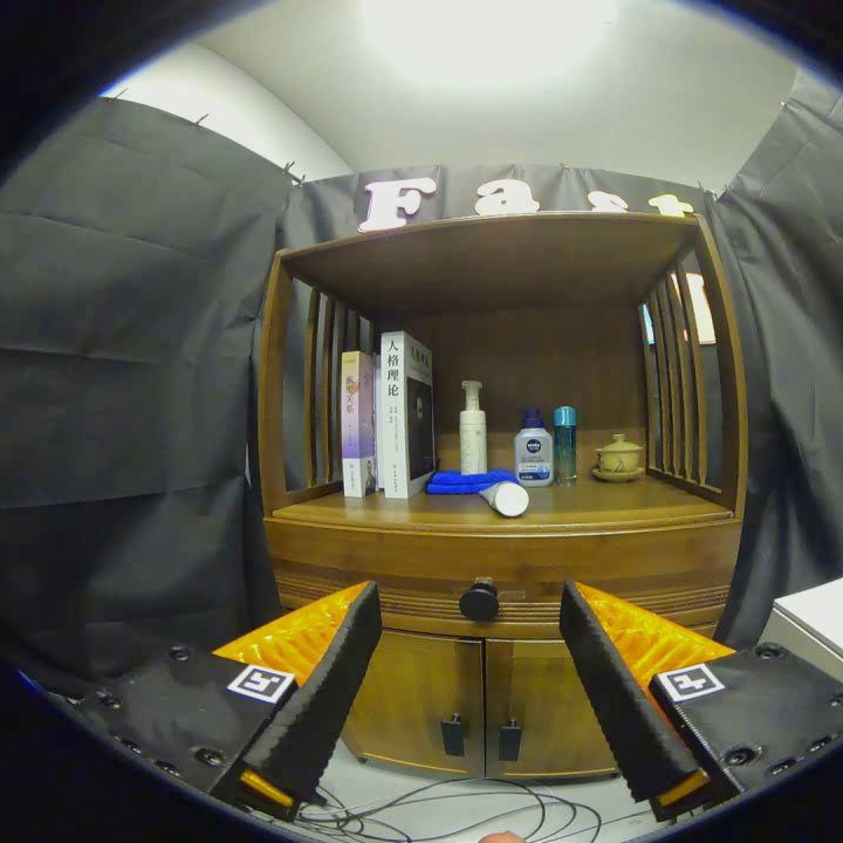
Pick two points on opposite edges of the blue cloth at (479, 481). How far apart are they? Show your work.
True size: about 13.3 cm
Endpoints: (427, 484), (517, 480)
Size in pixels = sqrt((517 - 427)^2 + (484 - 480)^2) = 90 px
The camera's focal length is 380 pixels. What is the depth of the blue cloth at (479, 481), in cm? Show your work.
Depth = focal length * true size / size in pixels = 380 * 13.3 / 90 = 56.2 cm
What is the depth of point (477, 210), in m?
1.49
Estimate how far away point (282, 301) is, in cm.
43.2
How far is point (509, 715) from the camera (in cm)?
35.9
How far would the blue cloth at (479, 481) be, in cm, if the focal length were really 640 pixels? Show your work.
Depth = focal length * true size / size in pixels = 640 * 13.3 / 90 = 94.6 cm
